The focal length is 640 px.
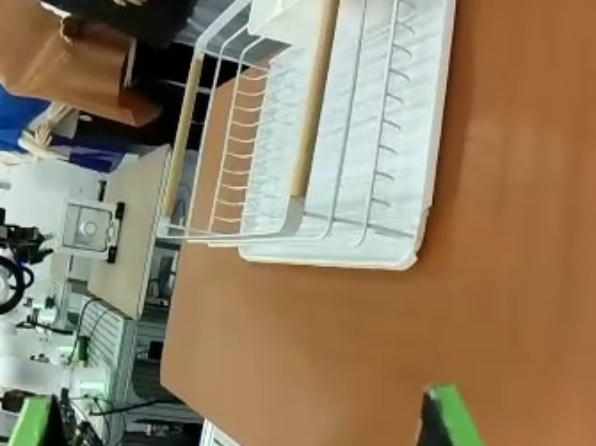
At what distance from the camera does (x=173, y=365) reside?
3.864ft

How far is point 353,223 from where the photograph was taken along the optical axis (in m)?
0.67

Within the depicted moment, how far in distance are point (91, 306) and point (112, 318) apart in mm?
435

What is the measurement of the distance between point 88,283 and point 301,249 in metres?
2.43

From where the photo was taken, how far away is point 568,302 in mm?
432

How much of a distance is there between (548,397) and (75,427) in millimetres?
2158

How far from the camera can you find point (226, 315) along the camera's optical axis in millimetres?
990

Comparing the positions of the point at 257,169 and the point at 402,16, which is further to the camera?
the point at 257,169

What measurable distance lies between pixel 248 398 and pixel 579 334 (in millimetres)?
539

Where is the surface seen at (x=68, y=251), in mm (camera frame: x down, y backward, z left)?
(118, -2646, 981)

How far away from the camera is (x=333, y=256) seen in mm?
722

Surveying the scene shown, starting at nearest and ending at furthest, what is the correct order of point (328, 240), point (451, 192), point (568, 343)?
point (568, 343)
point (451, 192)
point (328, 240)

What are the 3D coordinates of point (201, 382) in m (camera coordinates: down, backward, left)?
(0.260, -1.021, 0.155)

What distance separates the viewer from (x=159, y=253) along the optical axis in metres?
2.12

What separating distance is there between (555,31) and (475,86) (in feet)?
0.33

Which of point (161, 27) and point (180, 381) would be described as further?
point (161, 27)

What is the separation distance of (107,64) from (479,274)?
7.247 feet

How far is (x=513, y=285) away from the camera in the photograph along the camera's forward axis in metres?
0.48

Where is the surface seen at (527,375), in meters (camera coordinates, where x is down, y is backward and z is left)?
(0.111, -0.449, -0.171)

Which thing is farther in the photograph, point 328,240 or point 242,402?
point 242,402

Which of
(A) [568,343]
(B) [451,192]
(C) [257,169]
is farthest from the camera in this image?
(C) [257,169]

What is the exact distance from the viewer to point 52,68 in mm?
2346

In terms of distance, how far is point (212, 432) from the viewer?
117.1 centimetres
